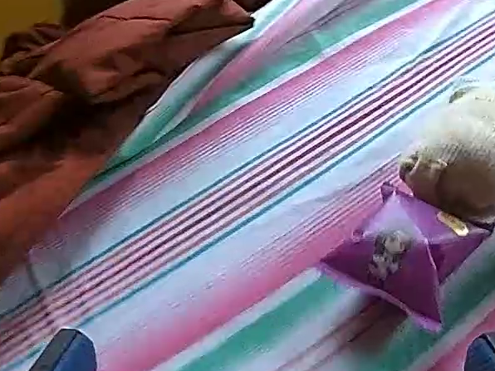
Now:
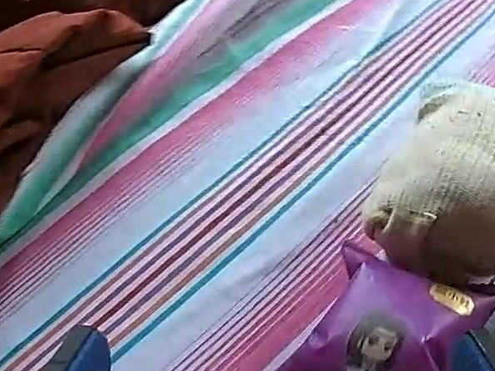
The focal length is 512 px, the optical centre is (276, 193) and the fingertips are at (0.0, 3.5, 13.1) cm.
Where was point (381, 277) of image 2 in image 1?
[405, 202]
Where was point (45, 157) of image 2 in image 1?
[164, 102]
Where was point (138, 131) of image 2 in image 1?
[237, 92]
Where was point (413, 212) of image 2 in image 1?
[431, 160]
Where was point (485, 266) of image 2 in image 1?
[481, 209]
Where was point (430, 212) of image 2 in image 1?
[443, 161]
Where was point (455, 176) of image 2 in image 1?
[463, 139]
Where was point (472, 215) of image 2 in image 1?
[472, 167]
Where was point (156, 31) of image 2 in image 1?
[257, 17]
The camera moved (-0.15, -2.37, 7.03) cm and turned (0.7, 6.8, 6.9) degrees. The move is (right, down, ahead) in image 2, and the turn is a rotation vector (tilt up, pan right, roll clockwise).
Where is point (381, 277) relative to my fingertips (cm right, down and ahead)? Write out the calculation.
In image 1: (405, 202)
Lens distortion: small
Corrected for the turn = (405, 202) rotated by (-0.7, -6.8, -6.9) degrees = (343, 196)
Shift in y = 196 - 277 = -81 px
Pixels from centre = 196 - 193 = 3 px
Depth = (focal length * move down - pixels from centre * move ahead) / shift = (512 * (-2.37) - 3 * 7.03) / (-81) = (-1213.44 - 21.09) / (-81) = -1234.53 / (-81) = 15.2 cm
Right of the camera = (x - centre x) * depth / focal length = (381 - 276) * 15.2 / 512 = 3.1 cm
Down from the camera = (y - centre y) * depth / focal length = (277 - 193) * 15.2 / 512 = 2.5 cm
Offset = (right, down, depth) - fingertips = (3.1, 2.5, 15.2) - (0.0, 3.5, 13.1) = (3.1, -1.0, 2.1) cm
Between the fingers? no
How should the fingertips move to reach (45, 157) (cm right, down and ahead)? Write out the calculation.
In image 1: (164, 102)
Lens distortion: too large to triangulate
Estimated depth ≈ 21.4 cm
Right of the camera ≈ -10.4 cm
Down from the camera ≈ -1.6 cm
Offset = (right, down, depth) - fingertips = (-10.4, -1.6, 21.4) - (0.0, 3.5, 13.1) = (-10.4, -5.1, 8.3) cm
Between the fingers? no
